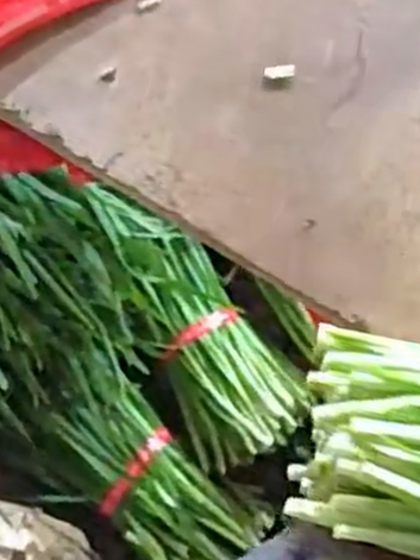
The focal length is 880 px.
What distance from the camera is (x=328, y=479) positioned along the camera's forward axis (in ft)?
1.056

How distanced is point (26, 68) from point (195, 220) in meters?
0.132

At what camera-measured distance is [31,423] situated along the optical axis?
2.307ft

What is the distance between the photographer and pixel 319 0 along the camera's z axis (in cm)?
48.5

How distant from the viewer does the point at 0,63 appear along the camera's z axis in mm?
474

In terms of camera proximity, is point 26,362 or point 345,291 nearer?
point 345,291

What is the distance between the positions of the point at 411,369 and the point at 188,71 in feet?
0.717

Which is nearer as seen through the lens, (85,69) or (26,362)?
(85,69)

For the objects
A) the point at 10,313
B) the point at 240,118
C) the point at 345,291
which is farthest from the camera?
the point at 10,313

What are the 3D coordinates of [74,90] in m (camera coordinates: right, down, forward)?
(-0.073, -0.102, 0.471)

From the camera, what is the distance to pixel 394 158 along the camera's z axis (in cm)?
44.6

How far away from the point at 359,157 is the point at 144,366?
1.134 feet

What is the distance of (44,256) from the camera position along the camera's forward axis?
66.8cm

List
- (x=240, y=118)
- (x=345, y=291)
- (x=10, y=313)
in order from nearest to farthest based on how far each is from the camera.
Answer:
(x=345, y=291), (x=240, y=118), (x=10, y=313)

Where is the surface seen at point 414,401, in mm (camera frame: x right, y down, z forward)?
(77, 45, 333)

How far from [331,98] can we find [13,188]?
30.0cm

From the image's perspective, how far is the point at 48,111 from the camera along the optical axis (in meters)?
0.470

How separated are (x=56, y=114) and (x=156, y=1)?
8.9cm

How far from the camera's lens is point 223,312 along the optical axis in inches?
30.79

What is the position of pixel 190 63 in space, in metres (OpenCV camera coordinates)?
(-0.010, -0.119, 0.477)

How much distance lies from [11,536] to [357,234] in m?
0.391

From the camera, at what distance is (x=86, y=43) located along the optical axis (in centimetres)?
48.0

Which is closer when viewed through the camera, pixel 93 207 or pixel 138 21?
pixel 138 21
